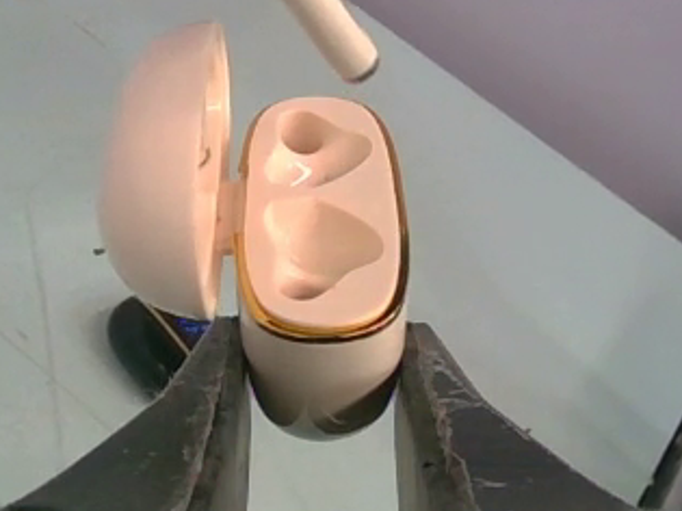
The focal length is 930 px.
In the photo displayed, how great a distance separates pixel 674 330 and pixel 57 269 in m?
0.362

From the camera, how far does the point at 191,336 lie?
365 mm

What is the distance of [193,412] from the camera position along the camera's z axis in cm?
10.6

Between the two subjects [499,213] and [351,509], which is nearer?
[351,509]

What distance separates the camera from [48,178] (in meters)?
0.434

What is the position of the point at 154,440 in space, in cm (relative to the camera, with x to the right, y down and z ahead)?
(-1.9, 1.9, 9.7)

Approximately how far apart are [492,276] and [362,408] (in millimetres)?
410

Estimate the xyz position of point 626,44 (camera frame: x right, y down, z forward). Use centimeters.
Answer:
(20.7, -15.3, 66.7)

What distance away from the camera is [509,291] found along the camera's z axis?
0.520 metres

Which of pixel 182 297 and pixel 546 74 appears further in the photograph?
pixel 546 74

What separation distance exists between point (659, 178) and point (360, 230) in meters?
0.615

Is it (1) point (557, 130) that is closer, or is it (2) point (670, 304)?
(2) point (670, 304)

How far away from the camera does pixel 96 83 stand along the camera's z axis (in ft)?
1.659

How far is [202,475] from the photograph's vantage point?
0.290 feet

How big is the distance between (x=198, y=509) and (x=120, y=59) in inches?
19.16

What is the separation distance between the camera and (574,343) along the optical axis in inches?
20.05

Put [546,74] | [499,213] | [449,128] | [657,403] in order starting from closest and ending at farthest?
[657,403] < [499,213] < [449,128] < [546,74]

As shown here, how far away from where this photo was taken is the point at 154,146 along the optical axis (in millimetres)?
113

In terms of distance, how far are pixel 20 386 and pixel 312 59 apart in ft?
1.151

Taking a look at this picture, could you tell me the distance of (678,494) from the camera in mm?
448

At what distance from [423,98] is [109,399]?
0.368m

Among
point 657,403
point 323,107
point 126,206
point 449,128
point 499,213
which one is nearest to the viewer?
point 126,206

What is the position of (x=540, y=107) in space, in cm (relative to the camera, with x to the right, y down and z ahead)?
(15.4, -11.5, 71.7)
